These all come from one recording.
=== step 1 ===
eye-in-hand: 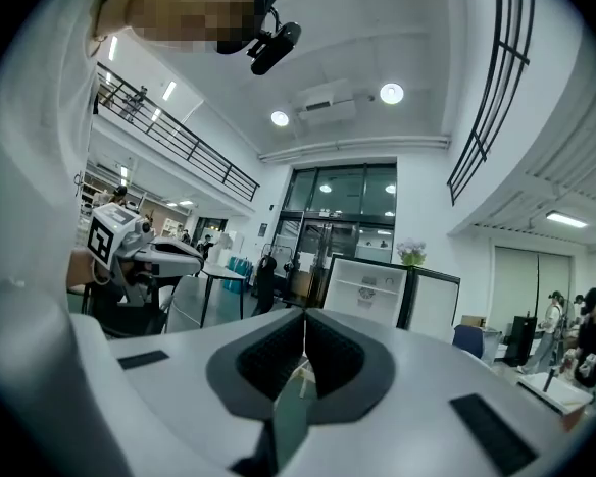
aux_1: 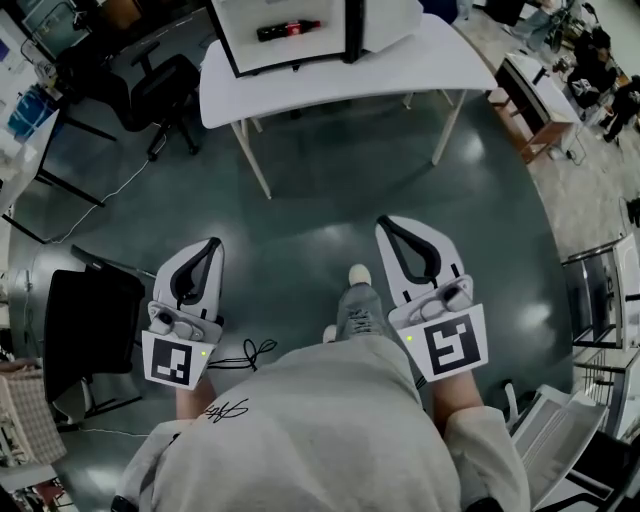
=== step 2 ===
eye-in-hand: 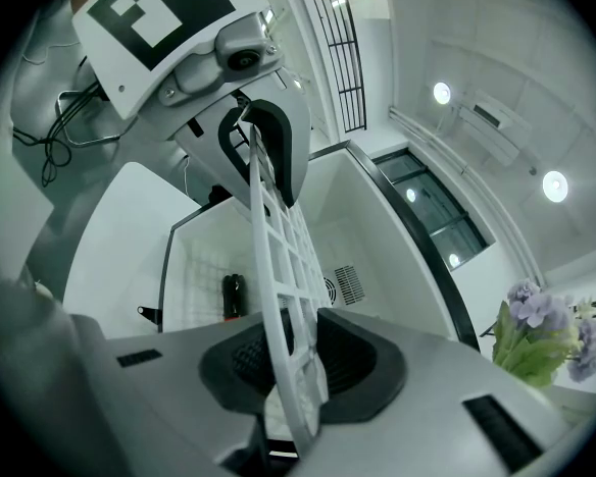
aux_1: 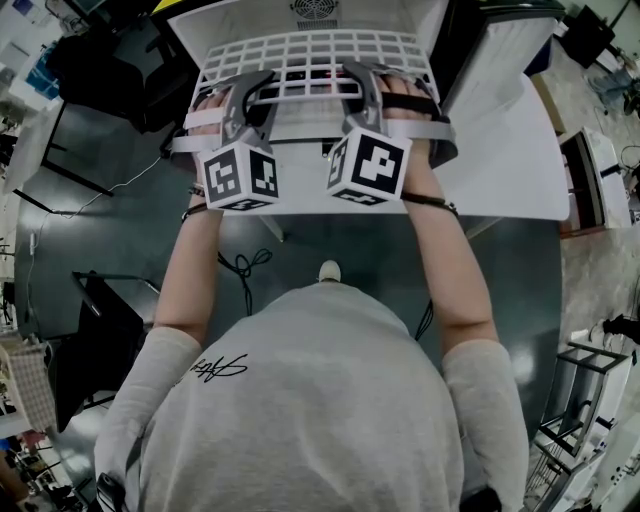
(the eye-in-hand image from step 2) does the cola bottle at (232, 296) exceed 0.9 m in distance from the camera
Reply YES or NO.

NO

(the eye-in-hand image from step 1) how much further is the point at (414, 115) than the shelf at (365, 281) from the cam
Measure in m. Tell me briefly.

The difference in camera distance, the point at (414, 115) minus the shelf at (365, 281), is 1.76 m.

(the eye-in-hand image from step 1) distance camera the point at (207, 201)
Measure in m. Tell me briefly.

From where the picture was taken, the point at (207, 201) is about 4.82 m away.

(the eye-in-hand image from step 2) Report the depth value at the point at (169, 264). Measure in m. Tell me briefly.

In camera coordinates, the point at (169, 264) has a depth of 0.27 m.

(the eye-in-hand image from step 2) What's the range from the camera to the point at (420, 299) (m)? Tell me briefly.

From the lens, the point at (420, 299) is about 0.14 m away.

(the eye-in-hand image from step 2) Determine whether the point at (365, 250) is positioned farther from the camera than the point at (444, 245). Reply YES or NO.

NO

